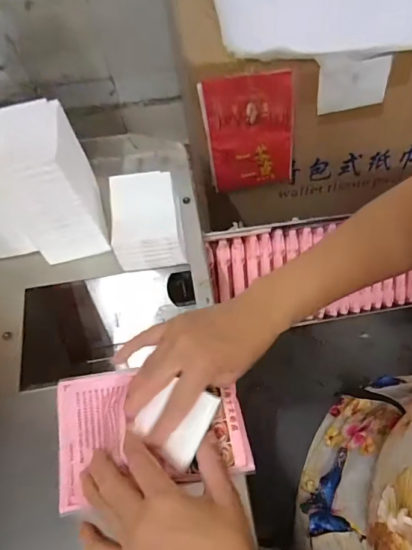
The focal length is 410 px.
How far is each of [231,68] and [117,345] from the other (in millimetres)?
396

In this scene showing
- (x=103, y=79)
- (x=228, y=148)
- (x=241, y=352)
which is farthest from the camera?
(x=103, y=79)

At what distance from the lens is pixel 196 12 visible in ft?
2.030

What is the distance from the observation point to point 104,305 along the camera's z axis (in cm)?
61.4

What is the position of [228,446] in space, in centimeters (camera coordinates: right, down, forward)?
(2.3, 15.6, 34.0)

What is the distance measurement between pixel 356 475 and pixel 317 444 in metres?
0.084

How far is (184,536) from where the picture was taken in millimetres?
264

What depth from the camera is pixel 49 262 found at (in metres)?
0.491

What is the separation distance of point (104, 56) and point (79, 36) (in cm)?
5.0

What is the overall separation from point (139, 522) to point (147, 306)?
35.7 cm

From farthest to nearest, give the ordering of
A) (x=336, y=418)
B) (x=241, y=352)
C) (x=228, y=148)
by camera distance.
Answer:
(x=228, y=148), (x=336, y=418), (x=241, y=352)

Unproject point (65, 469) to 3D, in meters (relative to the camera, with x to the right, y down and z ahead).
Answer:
(-0.115, 0.172, 0.349)

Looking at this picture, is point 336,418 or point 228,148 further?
point 228,148

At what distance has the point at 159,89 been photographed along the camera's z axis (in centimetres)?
99.7

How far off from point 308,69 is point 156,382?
17.74 inches

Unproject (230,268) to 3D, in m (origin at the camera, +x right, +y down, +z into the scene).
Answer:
(0.038, 0.002, 0.528)

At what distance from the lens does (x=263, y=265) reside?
0.529 meters

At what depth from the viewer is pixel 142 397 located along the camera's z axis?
0.360 metres

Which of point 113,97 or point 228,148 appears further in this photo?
point 113,97

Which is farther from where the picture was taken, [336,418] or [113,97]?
[113,97]

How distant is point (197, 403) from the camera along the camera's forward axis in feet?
1.089

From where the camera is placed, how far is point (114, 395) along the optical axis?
15.38 inches

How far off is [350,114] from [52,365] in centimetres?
55.7
